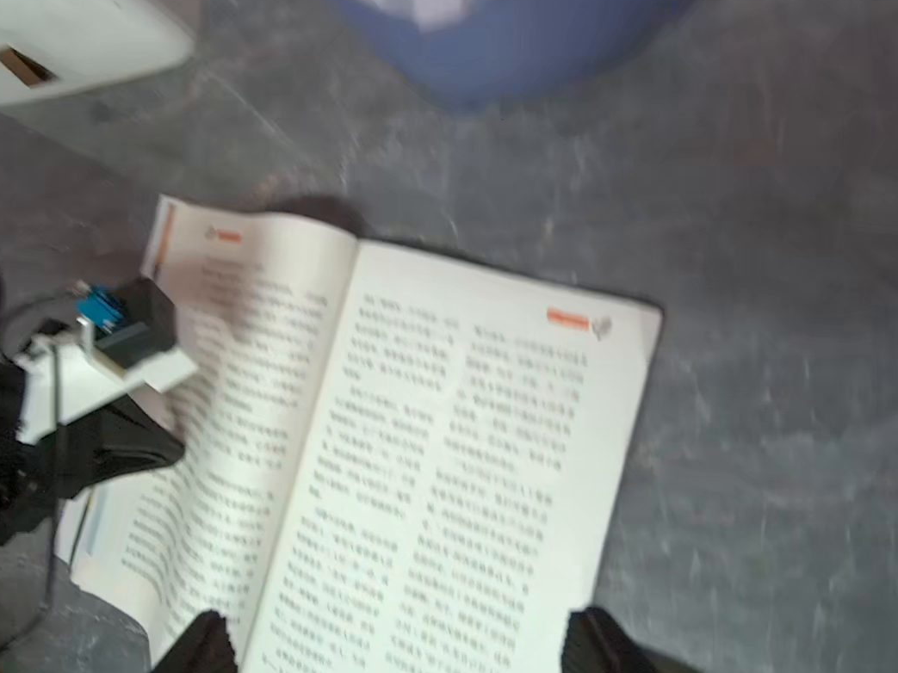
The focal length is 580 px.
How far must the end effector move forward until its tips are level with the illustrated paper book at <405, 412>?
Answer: approximately 209 mm
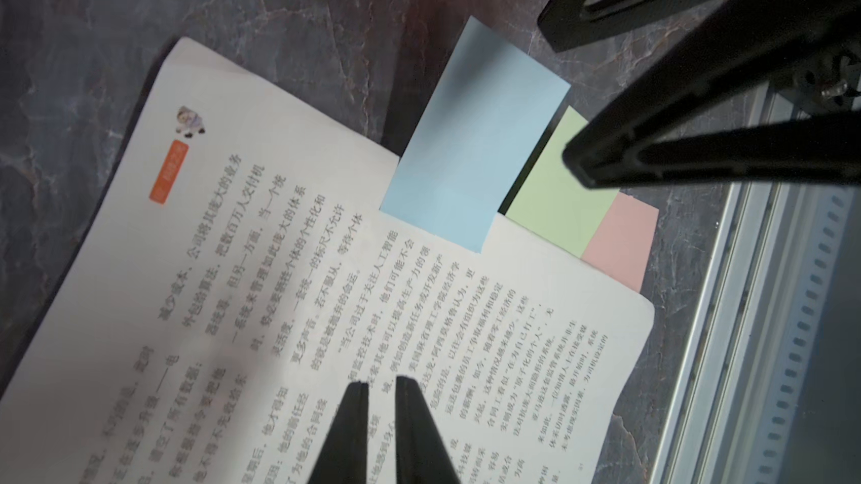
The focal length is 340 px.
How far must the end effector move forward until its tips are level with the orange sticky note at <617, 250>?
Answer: approximately 95 mm
